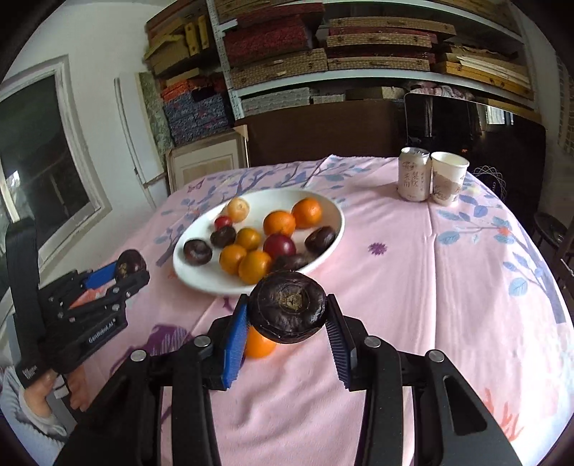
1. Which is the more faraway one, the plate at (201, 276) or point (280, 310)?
The plate at (201, 276) is further away.
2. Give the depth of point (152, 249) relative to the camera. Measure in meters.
It's roughly 0.390 m from the lens.
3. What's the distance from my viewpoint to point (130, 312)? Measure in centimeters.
That's 26.4 cm.
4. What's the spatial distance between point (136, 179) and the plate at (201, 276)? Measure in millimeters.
I'd say 1346 mm.
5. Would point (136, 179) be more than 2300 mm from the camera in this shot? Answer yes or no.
No.
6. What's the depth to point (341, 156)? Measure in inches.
Maybe 42.1 in.
